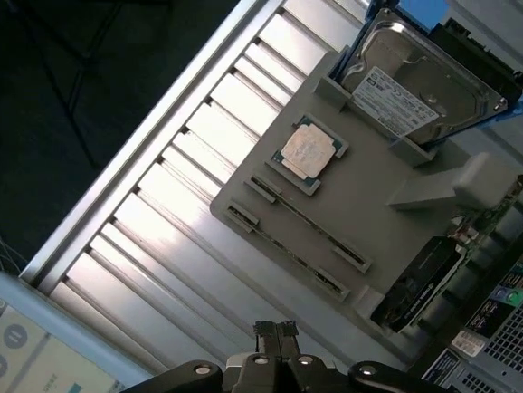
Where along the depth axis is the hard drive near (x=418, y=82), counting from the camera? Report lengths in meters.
0.249 m
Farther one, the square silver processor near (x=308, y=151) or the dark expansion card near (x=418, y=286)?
the square silver processor
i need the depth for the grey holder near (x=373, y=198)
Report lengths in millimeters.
360 mm
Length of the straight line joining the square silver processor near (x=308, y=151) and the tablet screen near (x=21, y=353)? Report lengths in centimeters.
34.1 cm
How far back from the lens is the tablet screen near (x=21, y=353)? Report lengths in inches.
13.5 in
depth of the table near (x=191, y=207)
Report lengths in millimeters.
371 mm
